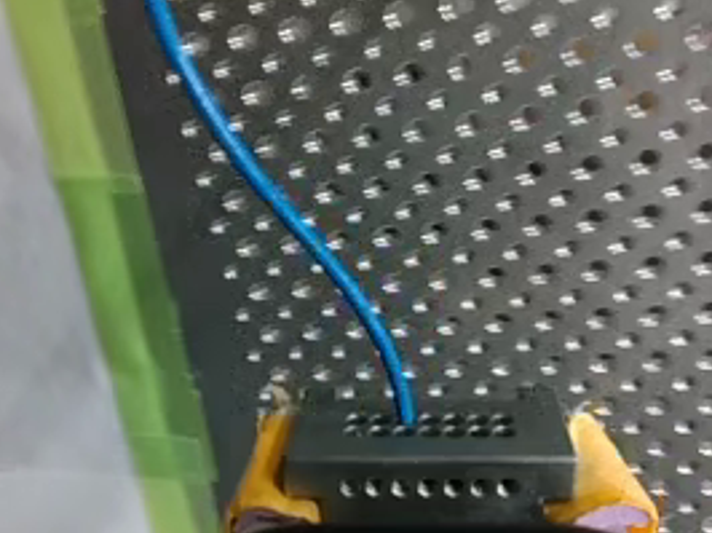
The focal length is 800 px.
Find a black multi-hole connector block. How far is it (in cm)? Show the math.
Position in the image: (469, 467)
Opposite edges: (287, 456), (574, 456)
Span in the image = 574 - 287 = 287 px
True span ≈ 4.0 cm
Depth = focal length · true span / span in the image = 800 · 4.0 / 287 = 11.1 cm
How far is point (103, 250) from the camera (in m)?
0.351
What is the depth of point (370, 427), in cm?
12.0
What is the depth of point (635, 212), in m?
0.296
